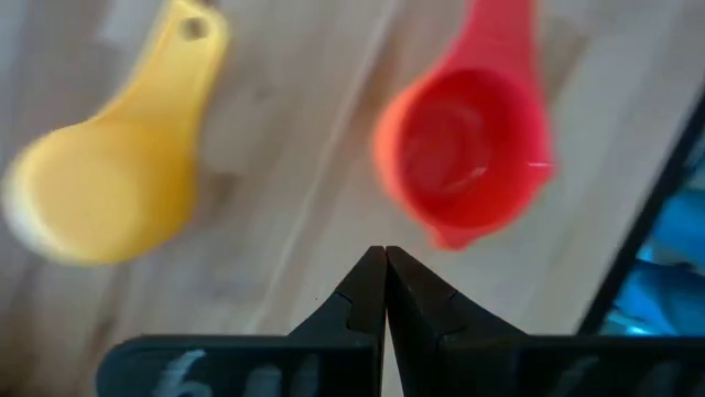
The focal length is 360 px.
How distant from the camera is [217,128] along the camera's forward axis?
7.70 inches

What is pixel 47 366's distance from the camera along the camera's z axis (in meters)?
0.201

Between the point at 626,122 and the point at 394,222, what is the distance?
7.08 inches

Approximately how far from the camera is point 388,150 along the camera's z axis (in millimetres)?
173

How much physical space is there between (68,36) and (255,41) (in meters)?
0.089

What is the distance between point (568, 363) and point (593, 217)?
0.880 ft

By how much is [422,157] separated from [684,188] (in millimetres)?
217

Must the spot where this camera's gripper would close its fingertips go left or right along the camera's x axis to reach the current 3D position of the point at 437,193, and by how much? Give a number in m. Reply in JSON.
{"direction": "right", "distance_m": 0.039}

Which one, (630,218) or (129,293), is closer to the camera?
(129,293)

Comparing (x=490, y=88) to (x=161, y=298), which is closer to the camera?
(x=490, y=88)

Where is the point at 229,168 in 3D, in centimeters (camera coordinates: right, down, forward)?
(-7.1, -1.9, 20.1)

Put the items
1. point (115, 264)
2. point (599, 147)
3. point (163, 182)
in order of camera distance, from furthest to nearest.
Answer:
1. point (599, 147)
2. point (115, 264)
3. point (163, 182)

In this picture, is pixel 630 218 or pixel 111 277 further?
pixel 630 218

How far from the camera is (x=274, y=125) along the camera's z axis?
7.94 inches

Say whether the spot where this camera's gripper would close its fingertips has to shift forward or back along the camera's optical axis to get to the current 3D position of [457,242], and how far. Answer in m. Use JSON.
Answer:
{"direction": "forward", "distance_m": 0.070}

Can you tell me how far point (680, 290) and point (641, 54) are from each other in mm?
190

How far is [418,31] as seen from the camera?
0.208m

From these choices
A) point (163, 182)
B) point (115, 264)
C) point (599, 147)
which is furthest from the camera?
point (599, 147)

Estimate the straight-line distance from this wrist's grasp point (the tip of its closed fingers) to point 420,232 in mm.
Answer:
126

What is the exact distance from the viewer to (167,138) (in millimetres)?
189

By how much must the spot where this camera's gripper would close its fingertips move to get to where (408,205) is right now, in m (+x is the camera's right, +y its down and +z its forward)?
(0.015, -0.017, 0.060)

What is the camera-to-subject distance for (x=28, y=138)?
17.9 centimetres

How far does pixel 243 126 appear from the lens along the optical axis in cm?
19.8

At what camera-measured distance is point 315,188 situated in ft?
0.698

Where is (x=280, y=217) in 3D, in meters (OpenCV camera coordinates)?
(-0.044, 0.010, 0.212)

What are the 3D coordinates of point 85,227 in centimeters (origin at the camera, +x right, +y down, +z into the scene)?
(-11.8, 1.1, 15.4)

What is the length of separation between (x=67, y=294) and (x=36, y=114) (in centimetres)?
9.7
